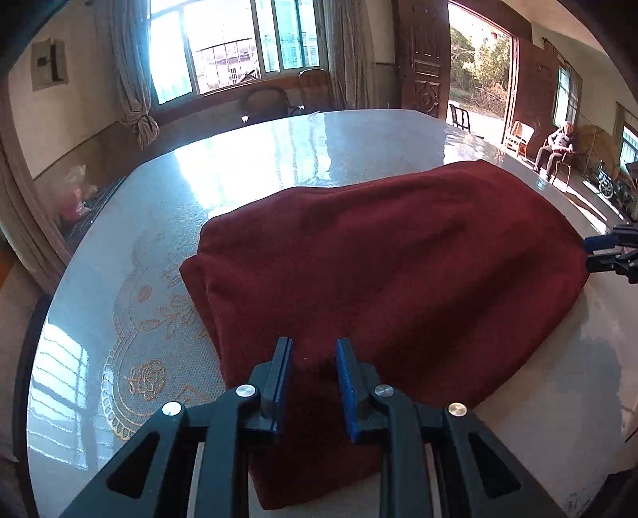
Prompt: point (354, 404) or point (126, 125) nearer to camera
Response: Point (354, 404) is in front.

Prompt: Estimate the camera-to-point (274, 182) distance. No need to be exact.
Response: Somewhere near 36 cm.

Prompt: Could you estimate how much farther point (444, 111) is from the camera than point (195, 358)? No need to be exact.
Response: The gap is 245 cm.

